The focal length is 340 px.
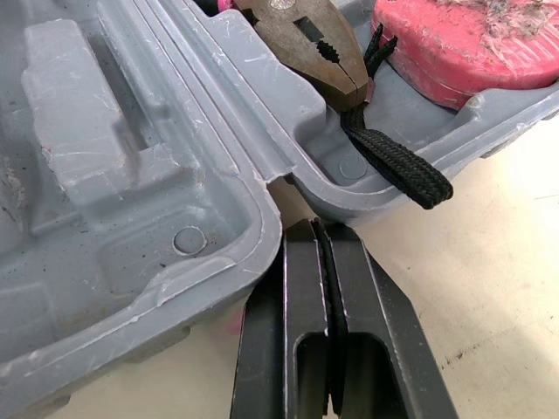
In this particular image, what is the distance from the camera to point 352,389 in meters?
0.060

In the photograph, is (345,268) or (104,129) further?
(104,129)

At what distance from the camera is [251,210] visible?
0.076 meters

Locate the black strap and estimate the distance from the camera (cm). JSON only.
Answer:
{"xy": [397, 167], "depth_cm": 7.9}

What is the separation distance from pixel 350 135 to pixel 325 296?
0.052m

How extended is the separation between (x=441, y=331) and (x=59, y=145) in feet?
0.395

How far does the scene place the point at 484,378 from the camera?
98 millimetres

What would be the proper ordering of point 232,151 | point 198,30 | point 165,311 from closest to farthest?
1. point 165,311
2. point 232,151
3. point 198,30

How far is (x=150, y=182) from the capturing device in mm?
96

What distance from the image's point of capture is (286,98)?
0.097 meters

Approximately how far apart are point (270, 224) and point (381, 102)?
63 millimetres

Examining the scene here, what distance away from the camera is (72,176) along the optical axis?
3.32 inches

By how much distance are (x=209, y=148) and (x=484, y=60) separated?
8.1cm

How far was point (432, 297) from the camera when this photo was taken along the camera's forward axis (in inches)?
4.26

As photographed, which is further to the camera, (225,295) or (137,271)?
(137,271)

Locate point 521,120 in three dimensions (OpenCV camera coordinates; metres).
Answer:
(0.061, -0.023, 0.087)

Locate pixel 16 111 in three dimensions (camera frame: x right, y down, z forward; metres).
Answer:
(-0.098, -0.036, 0.125)

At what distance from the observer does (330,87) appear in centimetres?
10.9
